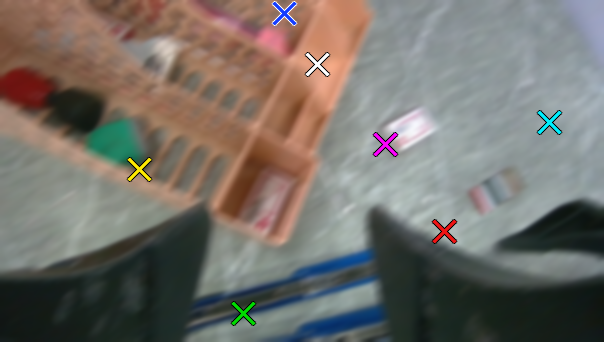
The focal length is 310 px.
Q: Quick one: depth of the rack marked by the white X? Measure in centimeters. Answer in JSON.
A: {"result_cm": 37.9}
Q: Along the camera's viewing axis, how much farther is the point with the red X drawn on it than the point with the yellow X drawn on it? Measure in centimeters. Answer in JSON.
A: {"result_cm": 7.6}
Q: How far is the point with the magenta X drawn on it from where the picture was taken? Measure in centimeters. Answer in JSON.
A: {"result_cm": 40.5}
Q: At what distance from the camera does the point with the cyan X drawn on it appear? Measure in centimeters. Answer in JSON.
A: {"result_cm": 49.5}
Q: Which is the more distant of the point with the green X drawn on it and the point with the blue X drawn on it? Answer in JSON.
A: {"result": "point with the blue X drawn on it"}
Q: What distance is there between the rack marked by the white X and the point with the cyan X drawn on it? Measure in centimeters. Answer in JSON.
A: {"result_cm": 40.5}
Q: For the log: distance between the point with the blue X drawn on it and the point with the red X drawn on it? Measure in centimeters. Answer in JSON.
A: {"result_cm": 33.0}
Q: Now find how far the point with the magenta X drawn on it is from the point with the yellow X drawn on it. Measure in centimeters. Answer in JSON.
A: {"result_cm": 29.5}
